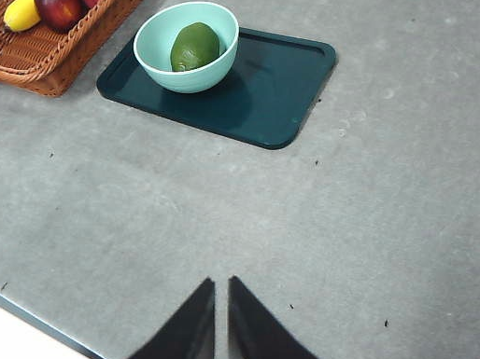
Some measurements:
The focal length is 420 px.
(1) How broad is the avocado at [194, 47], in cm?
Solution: 5.2
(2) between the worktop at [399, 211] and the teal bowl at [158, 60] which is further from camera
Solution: teal bowl
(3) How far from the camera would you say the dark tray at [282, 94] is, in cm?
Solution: 47.7
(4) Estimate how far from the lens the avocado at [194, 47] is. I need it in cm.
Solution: 45.4
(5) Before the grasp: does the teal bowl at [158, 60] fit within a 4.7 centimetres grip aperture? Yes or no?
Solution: no
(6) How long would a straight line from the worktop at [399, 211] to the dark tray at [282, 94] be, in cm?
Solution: 18.3
